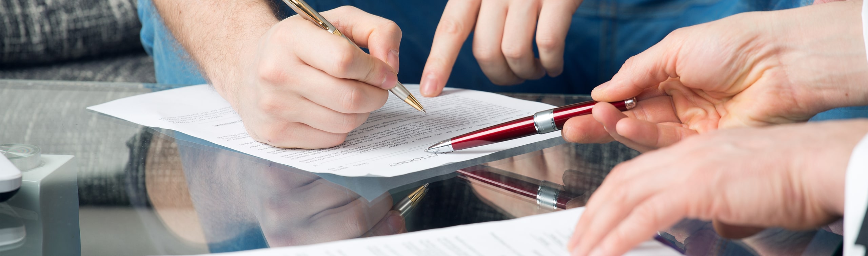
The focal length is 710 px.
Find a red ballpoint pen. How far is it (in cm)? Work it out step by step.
Pixel: (524, 126)
Edges: (425, 150), (635, 98)
Span in pixels = √((635 - 425)² + (150 - 98)²) = 216 px
Actual span ≈ 12.4 cm
Depth = focal length · actual span / span in pixels = 710 · 12.4 / 216 = 40.8 cm
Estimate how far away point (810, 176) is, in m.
0.275
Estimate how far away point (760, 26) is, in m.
0.401
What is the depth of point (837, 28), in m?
0.394
